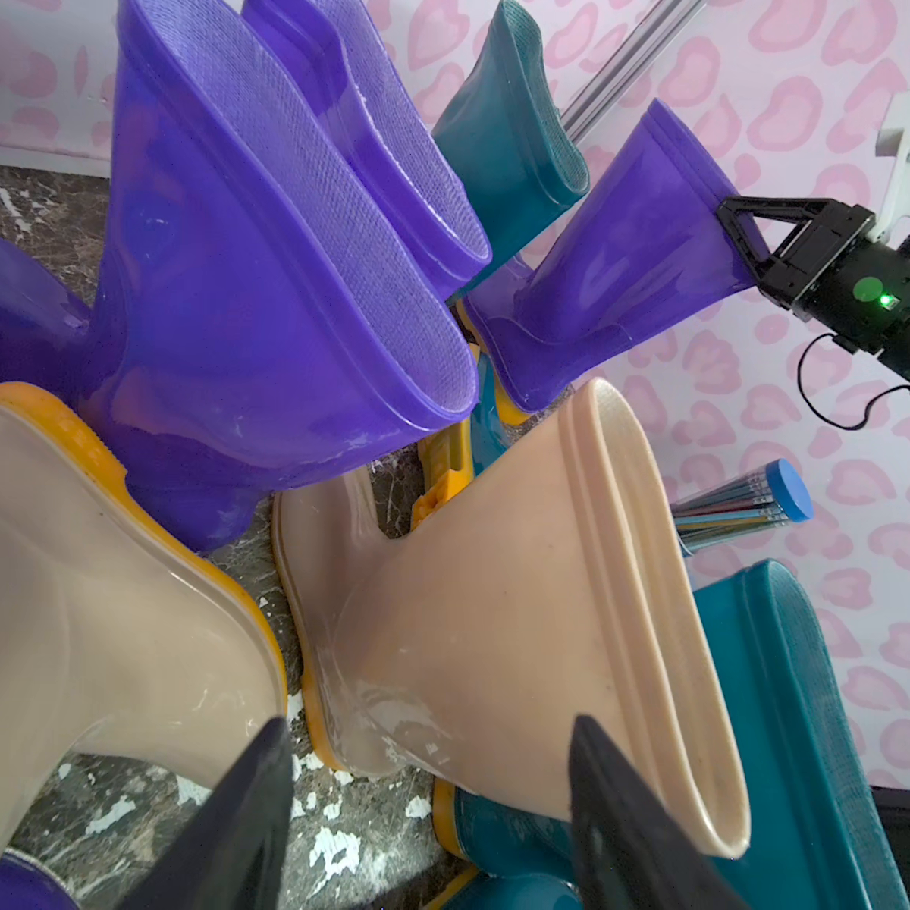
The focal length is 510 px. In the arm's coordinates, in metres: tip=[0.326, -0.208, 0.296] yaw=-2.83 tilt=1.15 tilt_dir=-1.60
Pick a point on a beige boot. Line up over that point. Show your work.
Beige boot: pixel (488, 627)
Going straight down, the gripper lands at: (133, 782)
Error right in the image ≈ 0.096 m
Error up in the image ≈ 0.052 m
Image right, in the arm's axes = (cos(yaw), sin(yaw)) = (cos(-2.83), sin(-2.83)) = (-0.952, -0.307)
Image up, in the arm's axes = (-sin(yaw), cos(yaw)) = (0.307, -0.952)
Move = error right × image right + error up × image up = 0.096 × (-0.952, -0.307) + 0.052 × (0.307, -0.952) = (-0.075, -0.079) m
New position = tip + move = (0.326, -0.208) + (-0.075, -0.079) = (0.251, -0.287) m
Distance to move = √((-0.075)² + (-0.079)²) = 0.109 m
Lined up already (within 0.02 m)? 0.109 ≥ 0.02, so no
